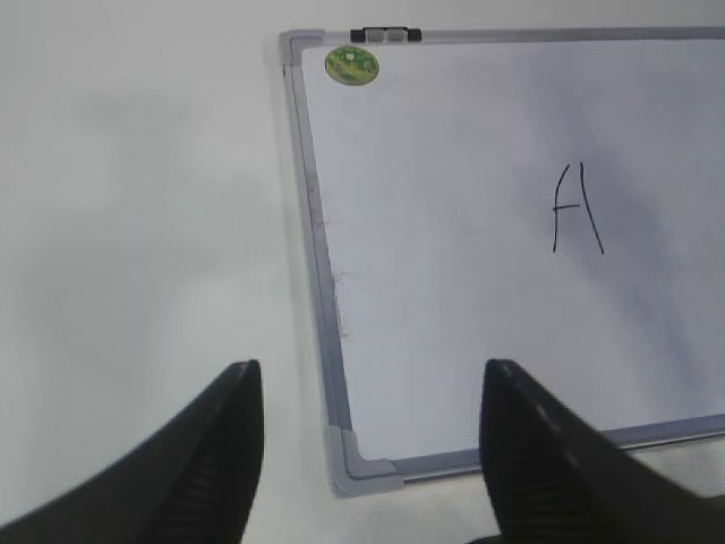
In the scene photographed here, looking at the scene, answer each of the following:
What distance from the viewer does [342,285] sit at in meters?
0.46

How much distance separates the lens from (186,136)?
0.51 m

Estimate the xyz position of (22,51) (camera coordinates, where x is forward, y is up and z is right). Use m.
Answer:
(0.530, 0.190, -0.321)

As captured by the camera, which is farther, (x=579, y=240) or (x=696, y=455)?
(x=579, y=240)

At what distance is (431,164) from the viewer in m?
0.52

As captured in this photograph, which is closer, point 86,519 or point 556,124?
point 86,519

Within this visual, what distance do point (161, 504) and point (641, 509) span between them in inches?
2.28

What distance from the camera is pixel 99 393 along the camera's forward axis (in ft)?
1.30

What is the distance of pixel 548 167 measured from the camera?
539 mm

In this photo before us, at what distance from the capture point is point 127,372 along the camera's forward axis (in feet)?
1.33

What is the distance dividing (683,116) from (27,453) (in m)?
0.66

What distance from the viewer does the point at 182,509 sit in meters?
0.07

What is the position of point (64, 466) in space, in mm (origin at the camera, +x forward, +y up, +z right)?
(371, -141, -197)

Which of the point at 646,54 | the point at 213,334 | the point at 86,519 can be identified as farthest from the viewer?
the point at 646,54

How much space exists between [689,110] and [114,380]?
0.61 m

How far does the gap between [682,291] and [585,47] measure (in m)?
0.30

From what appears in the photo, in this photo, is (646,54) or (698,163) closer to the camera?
(698,163)

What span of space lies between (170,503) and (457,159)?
1.611 ft

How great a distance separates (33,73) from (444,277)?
421 mm

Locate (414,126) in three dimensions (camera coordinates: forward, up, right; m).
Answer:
(0.544, 0.123, 0.050)

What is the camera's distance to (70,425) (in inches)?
15.09

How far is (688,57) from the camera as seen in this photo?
63.7 centimetres

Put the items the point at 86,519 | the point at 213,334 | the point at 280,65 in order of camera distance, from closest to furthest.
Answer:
the point at 86,519 < the point at 213,334 < the point at 280,65
